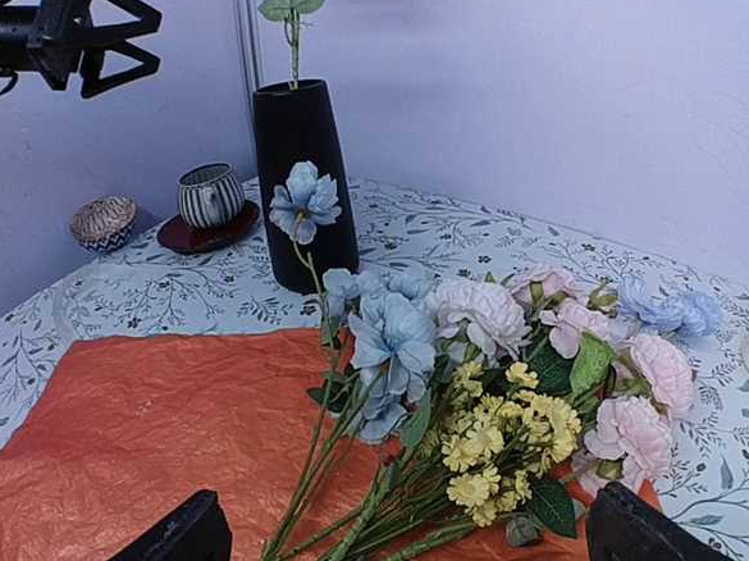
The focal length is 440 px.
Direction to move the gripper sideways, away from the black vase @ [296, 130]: right.
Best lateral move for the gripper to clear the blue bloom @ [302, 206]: right.
